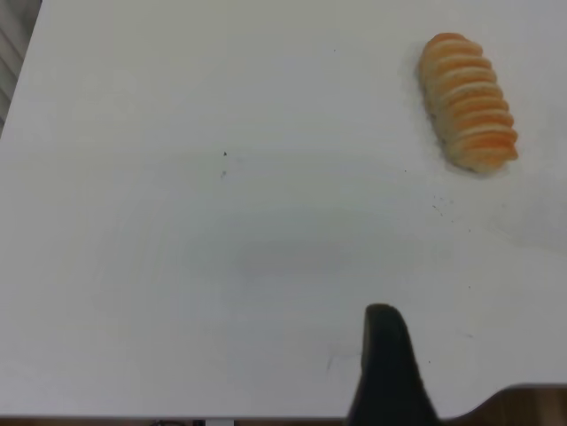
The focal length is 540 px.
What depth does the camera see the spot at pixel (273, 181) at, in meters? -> 0.461
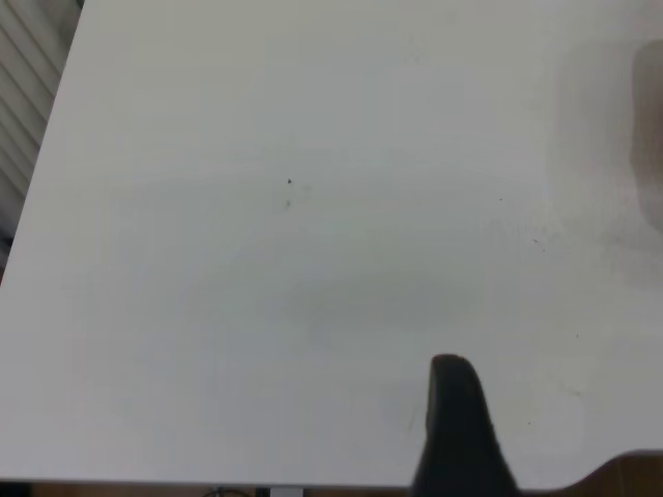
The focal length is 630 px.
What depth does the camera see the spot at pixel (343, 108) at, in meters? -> 0.518
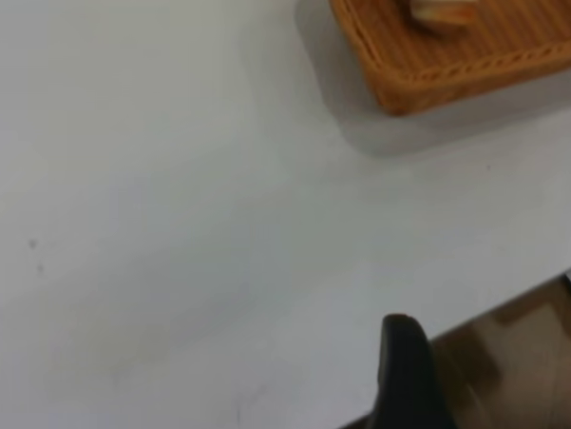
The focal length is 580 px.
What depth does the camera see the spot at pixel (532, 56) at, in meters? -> 0.443
